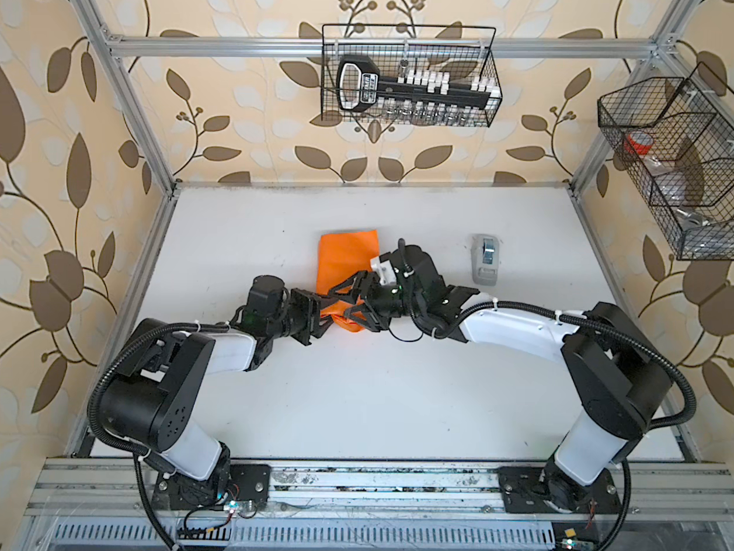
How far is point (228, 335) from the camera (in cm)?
63.1
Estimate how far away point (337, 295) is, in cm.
80.4
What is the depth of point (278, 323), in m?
0.787
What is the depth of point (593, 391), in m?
0.475
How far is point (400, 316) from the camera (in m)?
0.752
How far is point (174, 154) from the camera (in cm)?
119.4
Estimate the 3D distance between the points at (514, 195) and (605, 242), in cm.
26.4
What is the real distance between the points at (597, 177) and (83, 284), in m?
1.307
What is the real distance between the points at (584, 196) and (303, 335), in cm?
93.1
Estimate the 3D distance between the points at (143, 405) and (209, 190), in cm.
84.6
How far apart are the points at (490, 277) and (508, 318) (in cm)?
45.2
